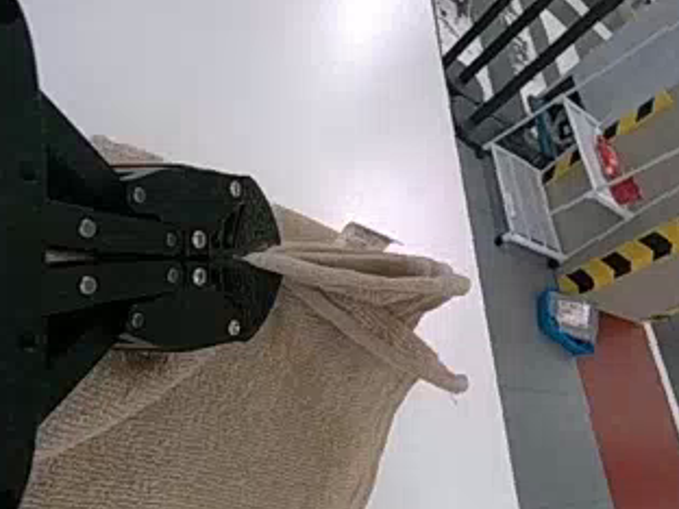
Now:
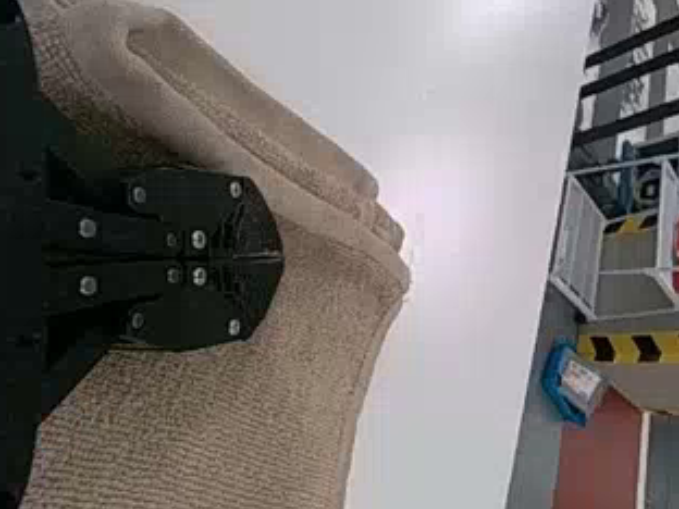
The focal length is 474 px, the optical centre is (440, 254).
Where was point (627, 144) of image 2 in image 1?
[532, 97]
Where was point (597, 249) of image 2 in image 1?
[542, 198]
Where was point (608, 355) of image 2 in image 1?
[588, 284]
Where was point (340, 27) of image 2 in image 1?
[242, 72]
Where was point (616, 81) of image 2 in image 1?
[499, 46]
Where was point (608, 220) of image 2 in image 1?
[541, 170]
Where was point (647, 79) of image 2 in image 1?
[526, 33]
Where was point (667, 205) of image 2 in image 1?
[582, 136]
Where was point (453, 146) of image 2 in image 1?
[353, 127]
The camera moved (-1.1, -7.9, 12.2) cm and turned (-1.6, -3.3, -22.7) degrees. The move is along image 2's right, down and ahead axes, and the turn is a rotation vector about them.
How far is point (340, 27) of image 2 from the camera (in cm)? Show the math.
Same point in image 1: (242, 72)
Lens distortion: small
With the camera's turn undone = (242, 72) rotated by (1.6, 3.3, 22.7) degrees = (357, 3)
Shift in y = 3 - 27 = -24 px
Pixels from centre = 3 - 254 = -251 px
Depth = (focal length * move down - pixels from centre * move ahead) / shift = (474 * (-7.9) - (-251) * 12.2) / (-24) = (-3744.6 - (-3062.2)) / (-24) = -682.4 / (-24) = 28.4 cm
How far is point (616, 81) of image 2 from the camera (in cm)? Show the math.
Same point in image 1: (499, 46)
Lens distortion: small
With the camera's turn undone = (499, 46) rotated by (1.6, 3.3, 22.7) degrees = (608, 73)
Shift in x = 608 - 616 = -8 px, too small to triangulate
Depth ~ 221.7 cm
